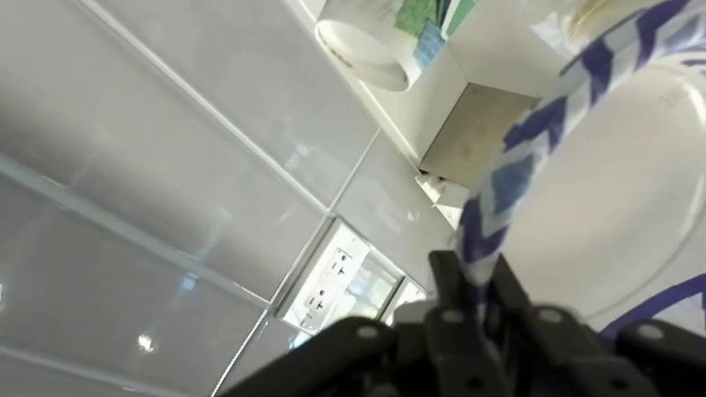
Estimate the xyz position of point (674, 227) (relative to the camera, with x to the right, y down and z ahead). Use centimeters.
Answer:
(10.5, 1.0, 19.6)

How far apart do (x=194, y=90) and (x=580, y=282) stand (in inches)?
12.24

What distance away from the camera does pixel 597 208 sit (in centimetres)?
19.5

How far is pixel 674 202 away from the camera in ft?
0.64

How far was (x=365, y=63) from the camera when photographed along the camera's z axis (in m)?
0.34

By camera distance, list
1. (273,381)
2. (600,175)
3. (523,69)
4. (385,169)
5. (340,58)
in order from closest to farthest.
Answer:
(273,381), (600,175), (340,58), (523,69), (385,169)

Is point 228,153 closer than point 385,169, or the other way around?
point 228,153

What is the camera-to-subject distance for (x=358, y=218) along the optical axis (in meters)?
0.61

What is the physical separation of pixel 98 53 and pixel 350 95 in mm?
230

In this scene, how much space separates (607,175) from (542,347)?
3.74 inches

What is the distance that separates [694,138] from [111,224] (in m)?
0.36

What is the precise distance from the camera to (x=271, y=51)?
0.46 m

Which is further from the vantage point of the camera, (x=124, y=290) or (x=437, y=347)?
(x=124, y=290)

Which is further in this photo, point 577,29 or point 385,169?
point 385,169

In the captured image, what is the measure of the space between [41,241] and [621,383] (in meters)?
0.38

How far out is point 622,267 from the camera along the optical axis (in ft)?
0.66

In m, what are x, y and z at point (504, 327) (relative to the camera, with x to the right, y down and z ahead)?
(0.035, 0.030, 0.137)

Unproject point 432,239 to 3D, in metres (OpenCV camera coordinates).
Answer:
(0.098, 0.051, 0.734)

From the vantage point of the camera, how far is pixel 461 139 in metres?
0.62

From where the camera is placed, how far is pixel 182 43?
1.341ft

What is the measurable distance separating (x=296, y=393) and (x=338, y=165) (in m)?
0.47

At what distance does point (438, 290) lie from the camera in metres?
0.15

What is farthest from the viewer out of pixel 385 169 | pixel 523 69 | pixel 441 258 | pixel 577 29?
pixel 385 169
